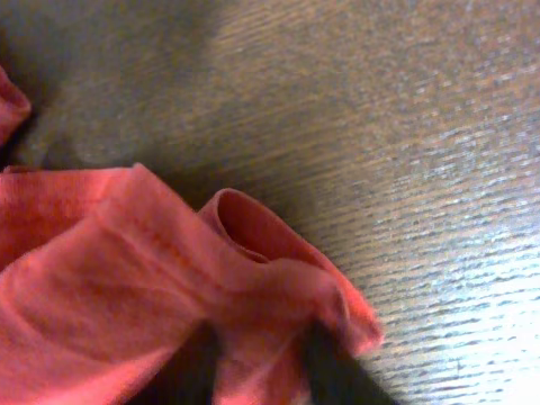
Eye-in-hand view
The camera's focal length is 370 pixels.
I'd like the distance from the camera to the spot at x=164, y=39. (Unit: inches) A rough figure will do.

about 4 in

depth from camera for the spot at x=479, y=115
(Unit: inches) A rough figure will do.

about 3 in

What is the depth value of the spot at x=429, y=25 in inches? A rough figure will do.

about 3 in

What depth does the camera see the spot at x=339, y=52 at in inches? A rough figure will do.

about 4 in

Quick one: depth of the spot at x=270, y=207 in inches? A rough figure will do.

about 4 in

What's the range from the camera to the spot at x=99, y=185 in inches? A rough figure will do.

about 4 in

